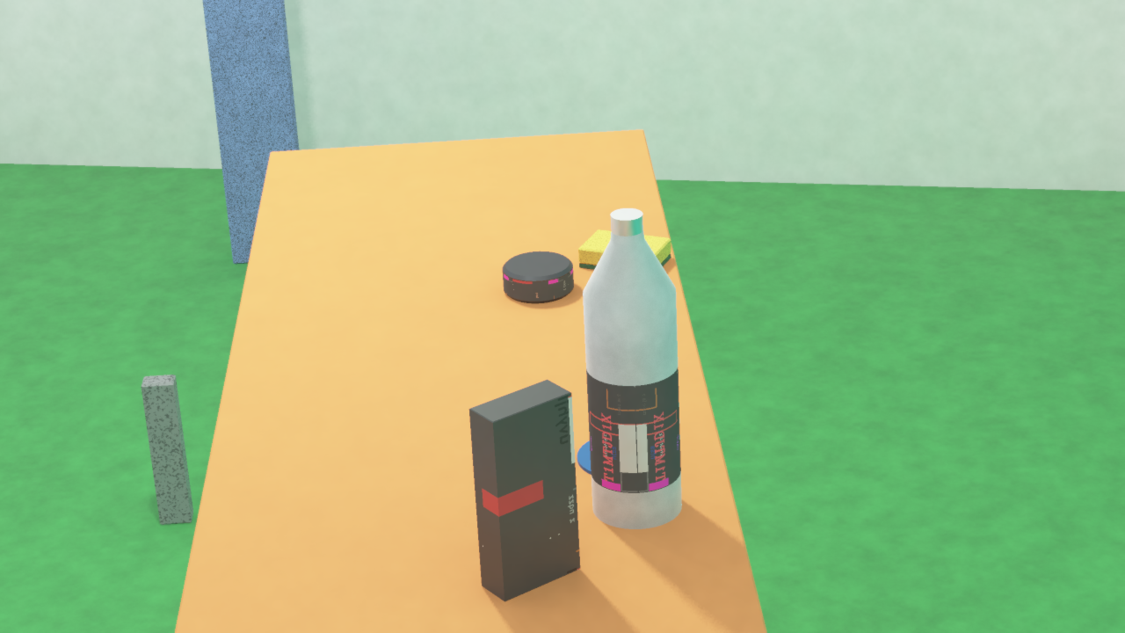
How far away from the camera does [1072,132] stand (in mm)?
5333

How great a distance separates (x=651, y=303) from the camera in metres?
2.07

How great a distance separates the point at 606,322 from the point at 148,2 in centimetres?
380.9

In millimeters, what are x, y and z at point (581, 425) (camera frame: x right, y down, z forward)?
(20, 116, 2361)

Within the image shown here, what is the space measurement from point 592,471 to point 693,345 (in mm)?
398

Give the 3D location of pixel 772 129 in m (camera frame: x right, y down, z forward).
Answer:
(0.514, -0.458, 5.471)

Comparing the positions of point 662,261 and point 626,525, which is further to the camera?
point 662,261

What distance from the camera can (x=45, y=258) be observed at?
5.30 metres

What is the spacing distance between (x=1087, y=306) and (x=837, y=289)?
0.54m

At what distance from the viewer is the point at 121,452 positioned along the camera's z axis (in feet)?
14.35

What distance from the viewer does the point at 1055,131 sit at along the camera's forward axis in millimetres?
5340

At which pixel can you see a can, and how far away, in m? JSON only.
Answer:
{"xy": [538, 277], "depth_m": 2.638}

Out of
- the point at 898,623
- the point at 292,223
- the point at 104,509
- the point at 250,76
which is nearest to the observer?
the point at 292,223

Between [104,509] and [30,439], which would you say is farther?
[30,439]

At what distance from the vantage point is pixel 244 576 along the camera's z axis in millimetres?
2112

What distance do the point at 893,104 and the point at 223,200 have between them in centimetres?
167.5

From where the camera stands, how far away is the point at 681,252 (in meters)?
5.15

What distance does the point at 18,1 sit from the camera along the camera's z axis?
5.70m
